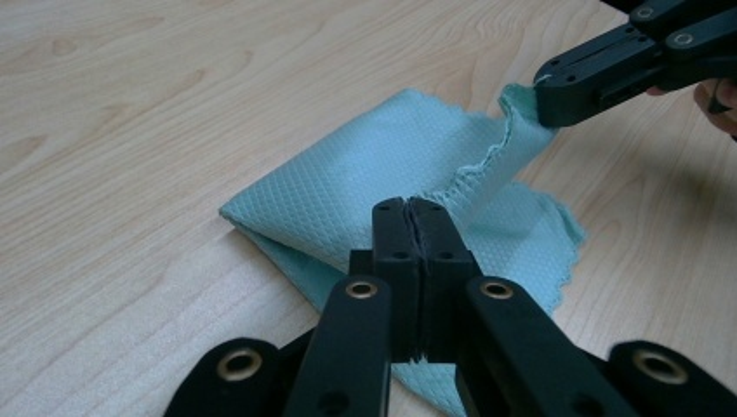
(1) Which of the spot at (365, 268) or the spot at (310, 99) is the shorter distance from the camera?
Solution: the spot at (365, 268)
(2) Tell me how far it is between the spot at (73, 259) and the spot at (84, 86). I need it in millimetres.
Solution: 103 millimeters
(3) which is nearer, the spot at (475, 242) or the spot at (73, 259)
Solution: the spot at (73, 259)
(4) Compute the depth of the spot at (84, 86) in camera coordinates. I need it in millimetres.
Solution: 193 millimeters
